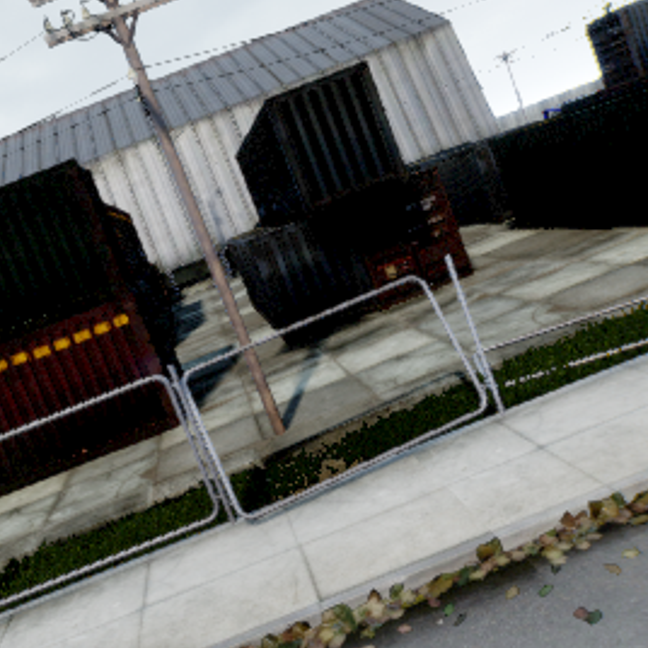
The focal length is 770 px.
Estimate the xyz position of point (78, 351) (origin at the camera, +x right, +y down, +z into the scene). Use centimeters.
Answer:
(-521, 57, 1572)

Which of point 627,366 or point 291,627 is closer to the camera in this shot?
point 291,627

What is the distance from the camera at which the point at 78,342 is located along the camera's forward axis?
51.5ft

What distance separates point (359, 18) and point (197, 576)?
61.3 meters

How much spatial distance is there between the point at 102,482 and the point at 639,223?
538 inches

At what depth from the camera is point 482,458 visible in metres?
9.37

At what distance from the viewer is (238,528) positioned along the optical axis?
9793 mm

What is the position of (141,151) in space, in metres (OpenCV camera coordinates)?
(-13.35, -12.47, 54.07)

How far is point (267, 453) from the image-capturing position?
12.4 meters

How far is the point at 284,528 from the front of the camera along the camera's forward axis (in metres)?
9.32

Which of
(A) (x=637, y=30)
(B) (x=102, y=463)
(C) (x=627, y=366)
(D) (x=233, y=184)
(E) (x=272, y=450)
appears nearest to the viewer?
(C) (x=627, y=366)

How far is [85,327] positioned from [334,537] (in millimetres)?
9022

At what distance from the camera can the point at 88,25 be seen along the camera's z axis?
463 inches

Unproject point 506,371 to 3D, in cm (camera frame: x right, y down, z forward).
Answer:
(266, 69, 1212)

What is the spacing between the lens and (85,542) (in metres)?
11.2

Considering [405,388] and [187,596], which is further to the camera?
[405,388]

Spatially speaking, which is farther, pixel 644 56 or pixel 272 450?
pixel 644 56

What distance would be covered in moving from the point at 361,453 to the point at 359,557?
329 cm

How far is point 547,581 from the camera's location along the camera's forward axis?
6.94m

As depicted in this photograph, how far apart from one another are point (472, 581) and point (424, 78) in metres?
53.5

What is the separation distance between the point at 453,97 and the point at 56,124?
3194 centimetres

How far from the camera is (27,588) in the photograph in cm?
1020

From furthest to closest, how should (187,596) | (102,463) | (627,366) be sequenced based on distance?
(102,463) → (627,366) → (187,596)
